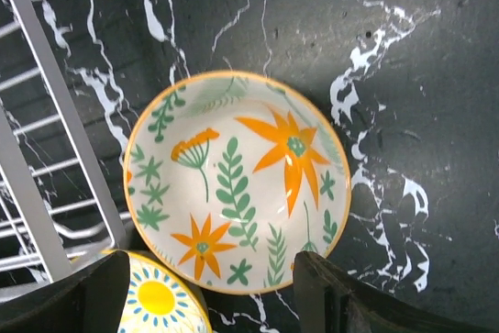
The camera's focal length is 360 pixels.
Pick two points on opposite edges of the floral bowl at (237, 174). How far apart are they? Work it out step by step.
Real size ≈ 12.0 cm
Edges: (150, 247), (321, 114)
Size in pixels = √((321 - 150)² + (247 - 114)²) = 217 px
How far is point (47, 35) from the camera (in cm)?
24.2
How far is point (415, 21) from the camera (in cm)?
19.0
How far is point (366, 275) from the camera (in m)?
0.246
